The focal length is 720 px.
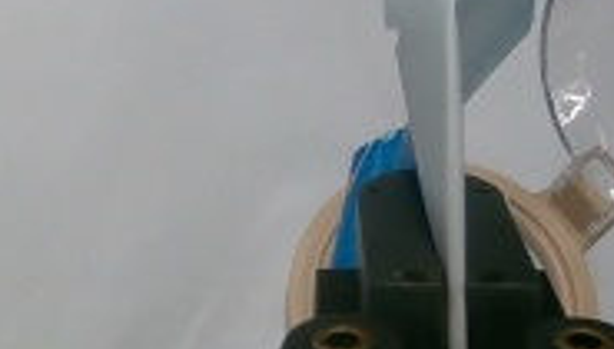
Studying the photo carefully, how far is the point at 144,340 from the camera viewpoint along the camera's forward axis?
264mm

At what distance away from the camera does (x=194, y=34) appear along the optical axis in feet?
1.069

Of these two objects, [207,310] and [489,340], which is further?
[207,310]

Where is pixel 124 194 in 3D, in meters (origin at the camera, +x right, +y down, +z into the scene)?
(-0.071, 0.008, 0.290)

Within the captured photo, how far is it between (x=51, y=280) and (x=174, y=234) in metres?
0.047

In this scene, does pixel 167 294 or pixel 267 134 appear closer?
pixel 167 294

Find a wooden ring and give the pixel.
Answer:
(316, 250)

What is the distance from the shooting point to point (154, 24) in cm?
32.7

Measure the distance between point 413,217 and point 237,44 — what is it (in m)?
0.233

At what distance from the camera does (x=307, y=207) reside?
0.290 meters

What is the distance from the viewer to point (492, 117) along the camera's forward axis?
31.4 cm

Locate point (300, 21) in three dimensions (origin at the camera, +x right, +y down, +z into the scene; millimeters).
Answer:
(-2, -67, 331)

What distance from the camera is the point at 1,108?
12.02 inches

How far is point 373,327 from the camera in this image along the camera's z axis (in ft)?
0.258

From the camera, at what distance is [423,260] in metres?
0.091

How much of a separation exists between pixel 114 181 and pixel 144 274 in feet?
0.135

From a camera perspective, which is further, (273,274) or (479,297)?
(273,274)
